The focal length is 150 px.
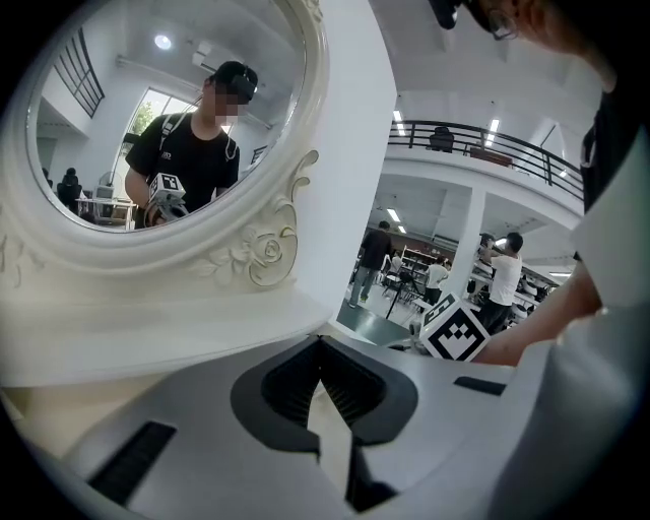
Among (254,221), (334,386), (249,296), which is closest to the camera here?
(334,386)

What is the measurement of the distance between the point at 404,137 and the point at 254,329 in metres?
3.670

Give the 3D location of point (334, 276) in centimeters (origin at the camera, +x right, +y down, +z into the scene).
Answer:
(4.7, 6.9, 62.3)

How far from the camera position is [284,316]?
0.880 ft

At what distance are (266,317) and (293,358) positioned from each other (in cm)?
20.2

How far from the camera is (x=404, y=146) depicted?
91.94 inches

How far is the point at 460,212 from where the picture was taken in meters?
2.624

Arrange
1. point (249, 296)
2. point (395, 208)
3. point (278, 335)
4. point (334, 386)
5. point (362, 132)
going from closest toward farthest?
point (334, 386) → point (278, 335) → point (249, 296) → point (362, 132) → point (395, 208)

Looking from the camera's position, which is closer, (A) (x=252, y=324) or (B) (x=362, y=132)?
(A) (x=252, y=324)

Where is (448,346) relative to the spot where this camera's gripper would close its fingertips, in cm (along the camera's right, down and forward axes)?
(13.1, 4.3, 1.8)

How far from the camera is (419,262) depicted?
414.3cm

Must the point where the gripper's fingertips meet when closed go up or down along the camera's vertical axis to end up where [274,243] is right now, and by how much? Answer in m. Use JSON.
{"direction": "up", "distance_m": 0.086}

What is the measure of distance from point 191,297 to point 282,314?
16.3 cm

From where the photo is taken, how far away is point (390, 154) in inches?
90.73

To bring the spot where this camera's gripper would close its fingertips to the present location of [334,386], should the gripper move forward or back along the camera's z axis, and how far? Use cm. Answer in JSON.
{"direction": "back", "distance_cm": 2.8}

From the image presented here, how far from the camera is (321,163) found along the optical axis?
0.344 meters

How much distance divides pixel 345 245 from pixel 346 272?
0.537 feet

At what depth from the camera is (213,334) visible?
0.540ft

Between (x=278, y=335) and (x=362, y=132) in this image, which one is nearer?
(x=278, y=335)

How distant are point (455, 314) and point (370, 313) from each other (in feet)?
8.659

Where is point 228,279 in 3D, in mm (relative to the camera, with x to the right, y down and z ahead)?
(-170, 36, 247)

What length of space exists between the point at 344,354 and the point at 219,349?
0.156m

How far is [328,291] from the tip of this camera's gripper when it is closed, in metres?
0.517

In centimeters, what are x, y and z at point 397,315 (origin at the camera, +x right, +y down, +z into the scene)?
(143.6, 107.2, 268.9)

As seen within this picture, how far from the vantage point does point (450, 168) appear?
1785 mm

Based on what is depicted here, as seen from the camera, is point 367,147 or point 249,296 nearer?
point 249,296

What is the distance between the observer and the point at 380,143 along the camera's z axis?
2.015 feet
